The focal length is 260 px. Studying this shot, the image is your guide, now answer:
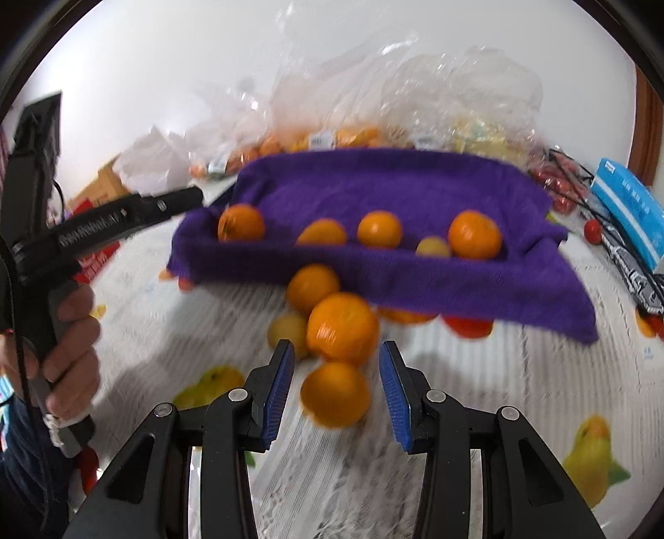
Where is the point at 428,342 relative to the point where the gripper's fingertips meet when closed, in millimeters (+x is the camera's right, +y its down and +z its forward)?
(55, 0, 17)

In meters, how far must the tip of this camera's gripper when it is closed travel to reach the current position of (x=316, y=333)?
0.016

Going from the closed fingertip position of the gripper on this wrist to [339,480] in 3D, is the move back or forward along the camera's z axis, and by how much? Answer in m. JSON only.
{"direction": "back", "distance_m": 0.032}

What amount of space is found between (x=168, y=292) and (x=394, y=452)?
23.9 centimetres

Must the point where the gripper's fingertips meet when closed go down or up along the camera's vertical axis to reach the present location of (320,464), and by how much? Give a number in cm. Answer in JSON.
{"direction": "down", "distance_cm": 5.5}

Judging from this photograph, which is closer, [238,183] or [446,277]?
[446,277]

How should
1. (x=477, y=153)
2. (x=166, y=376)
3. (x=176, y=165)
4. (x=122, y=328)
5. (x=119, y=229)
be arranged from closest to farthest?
(x=119, y=229), (x=166, y=376), (x=122, y=328), (x=477, y=153), (x=176, y=165)

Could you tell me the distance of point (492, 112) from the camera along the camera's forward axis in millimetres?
200

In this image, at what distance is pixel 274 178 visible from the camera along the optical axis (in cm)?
32.8

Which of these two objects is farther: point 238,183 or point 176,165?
point 176,165

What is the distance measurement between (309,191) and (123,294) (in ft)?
0.873

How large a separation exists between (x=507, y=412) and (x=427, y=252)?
0.122 m

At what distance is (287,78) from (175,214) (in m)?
0.197

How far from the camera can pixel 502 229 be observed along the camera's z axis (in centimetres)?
18.9

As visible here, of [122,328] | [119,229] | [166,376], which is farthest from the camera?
[122,328]

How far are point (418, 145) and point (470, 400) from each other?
30.6 cm

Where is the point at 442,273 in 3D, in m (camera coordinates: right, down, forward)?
(0.061, -0.006, 0.140)

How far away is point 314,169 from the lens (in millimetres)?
318

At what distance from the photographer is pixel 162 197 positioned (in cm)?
12.8

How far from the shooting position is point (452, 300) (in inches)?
5.80

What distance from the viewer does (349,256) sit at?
0.156m

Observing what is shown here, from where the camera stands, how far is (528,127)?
0.595 feet

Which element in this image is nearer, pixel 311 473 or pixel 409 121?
pixel 311 473

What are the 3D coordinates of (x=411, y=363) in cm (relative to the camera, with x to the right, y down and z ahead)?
(4.3, 4.7, 13.9)

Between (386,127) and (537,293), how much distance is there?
0.284 m

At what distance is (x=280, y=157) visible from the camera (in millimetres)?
325

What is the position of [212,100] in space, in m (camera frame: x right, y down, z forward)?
(-0.190, -0.281, 0.284)
